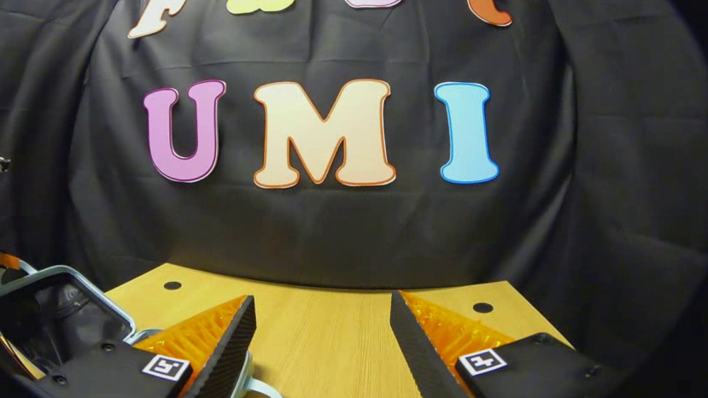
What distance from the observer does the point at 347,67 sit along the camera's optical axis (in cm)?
61.8

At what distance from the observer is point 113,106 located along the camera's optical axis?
1.854 feet

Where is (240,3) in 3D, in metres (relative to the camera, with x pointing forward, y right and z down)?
(0.572, -0.328, -0.667)

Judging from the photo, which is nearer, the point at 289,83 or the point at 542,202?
the point at 289,83

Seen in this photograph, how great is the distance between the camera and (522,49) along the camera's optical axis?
61.2 centimetres

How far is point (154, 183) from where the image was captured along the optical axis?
24.32 inches

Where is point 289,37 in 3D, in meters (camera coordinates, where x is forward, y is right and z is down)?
(0.598, -0.163, -0.489)

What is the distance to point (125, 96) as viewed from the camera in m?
0.567

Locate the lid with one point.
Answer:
(57, 309)

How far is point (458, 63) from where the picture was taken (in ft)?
2.065

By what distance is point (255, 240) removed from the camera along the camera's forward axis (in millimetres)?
673

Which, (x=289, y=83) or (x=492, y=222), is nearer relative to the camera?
(x=289, y=83)

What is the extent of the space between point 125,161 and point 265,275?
57.3 centimetres

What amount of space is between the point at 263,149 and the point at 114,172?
20.35 inches

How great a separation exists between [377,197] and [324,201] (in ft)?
0.429

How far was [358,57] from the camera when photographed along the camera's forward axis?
2.023 feet

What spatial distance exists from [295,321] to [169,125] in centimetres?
65.6
